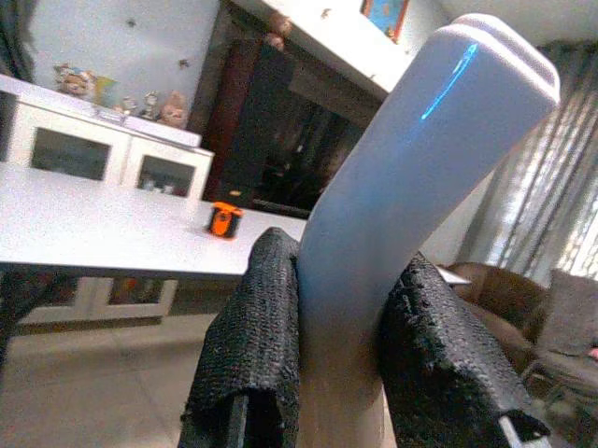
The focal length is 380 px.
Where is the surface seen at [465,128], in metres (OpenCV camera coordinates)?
(0.029, -0.016, 0.065)

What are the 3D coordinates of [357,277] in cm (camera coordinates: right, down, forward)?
(1.1, 1.1, 7.1)

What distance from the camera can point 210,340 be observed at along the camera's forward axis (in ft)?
0.207

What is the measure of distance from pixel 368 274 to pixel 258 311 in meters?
0.022

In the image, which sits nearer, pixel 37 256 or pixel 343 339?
pixel 343 339

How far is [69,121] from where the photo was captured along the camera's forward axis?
118.4cm

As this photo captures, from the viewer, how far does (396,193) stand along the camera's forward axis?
0.066 metres

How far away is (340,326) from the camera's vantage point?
0.074 m

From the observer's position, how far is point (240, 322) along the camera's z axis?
0.199ft

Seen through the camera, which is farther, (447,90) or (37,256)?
(37,256)

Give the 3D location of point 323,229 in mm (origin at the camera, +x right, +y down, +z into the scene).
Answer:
(5, 2, 73)

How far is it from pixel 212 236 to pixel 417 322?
87.4 cm

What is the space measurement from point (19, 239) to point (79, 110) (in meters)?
0.791

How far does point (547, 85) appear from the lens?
0.066 metres

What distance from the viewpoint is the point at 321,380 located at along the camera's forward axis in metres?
0.078

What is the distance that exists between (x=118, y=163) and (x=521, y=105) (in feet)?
4.639

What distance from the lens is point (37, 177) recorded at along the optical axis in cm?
92.2

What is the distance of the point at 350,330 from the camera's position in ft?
0.243

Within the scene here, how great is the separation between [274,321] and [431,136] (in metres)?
0.041

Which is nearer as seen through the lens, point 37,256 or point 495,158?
point 495,158
